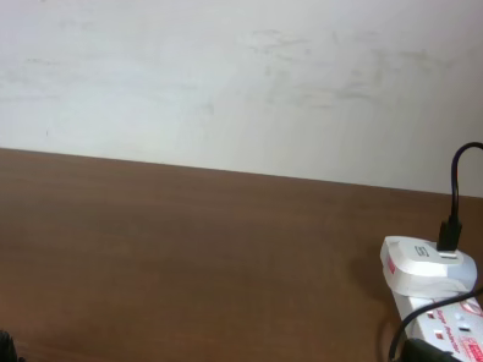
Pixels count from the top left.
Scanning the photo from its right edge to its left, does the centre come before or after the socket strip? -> after
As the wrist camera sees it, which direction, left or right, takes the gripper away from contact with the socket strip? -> left
